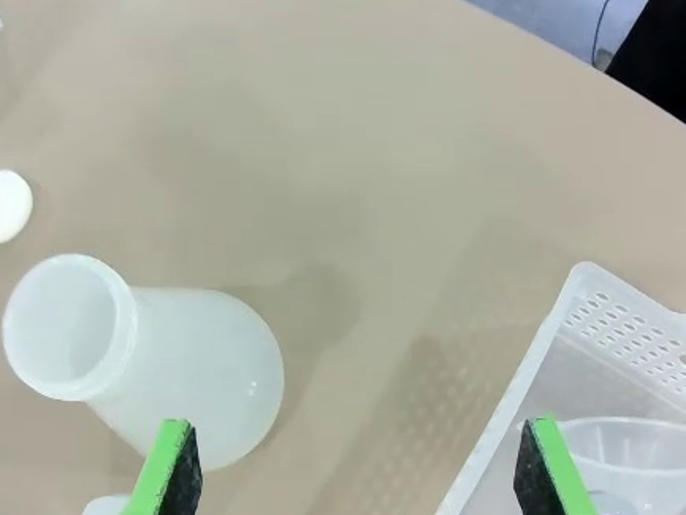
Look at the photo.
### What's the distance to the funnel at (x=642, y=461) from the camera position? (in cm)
30.0 cm

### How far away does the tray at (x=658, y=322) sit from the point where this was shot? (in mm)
258 mm

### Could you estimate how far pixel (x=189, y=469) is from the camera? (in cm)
12.5 cm

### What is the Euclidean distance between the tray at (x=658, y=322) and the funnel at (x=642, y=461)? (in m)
0.102 m

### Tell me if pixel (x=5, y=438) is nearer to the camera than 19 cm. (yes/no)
No

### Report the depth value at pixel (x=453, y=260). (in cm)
34.4 cm

